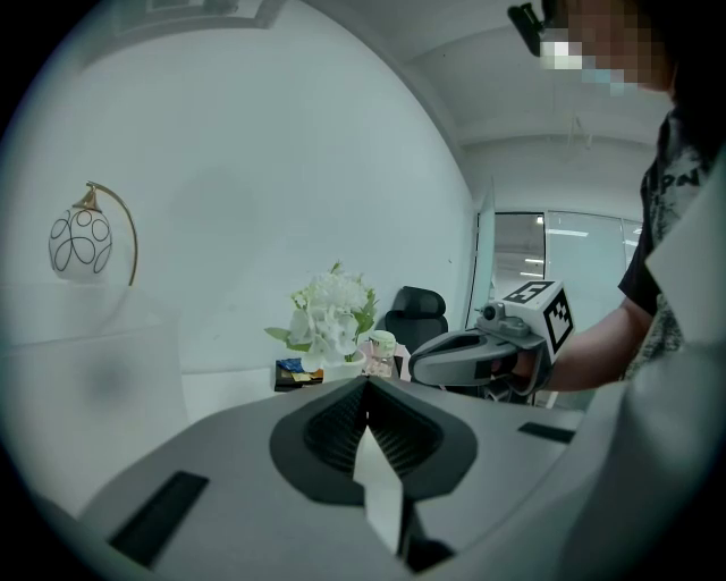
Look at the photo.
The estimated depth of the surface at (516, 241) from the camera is 209cm.
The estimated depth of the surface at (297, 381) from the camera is 40cm.
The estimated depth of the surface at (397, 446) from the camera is 7cm.
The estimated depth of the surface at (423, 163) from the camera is 96cm.
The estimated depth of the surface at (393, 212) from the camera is 80cm.
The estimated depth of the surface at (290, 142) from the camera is 41cm.
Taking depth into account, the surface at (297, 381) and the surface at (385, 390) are 40cm apart.
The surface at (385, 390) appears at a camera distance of 9cm.
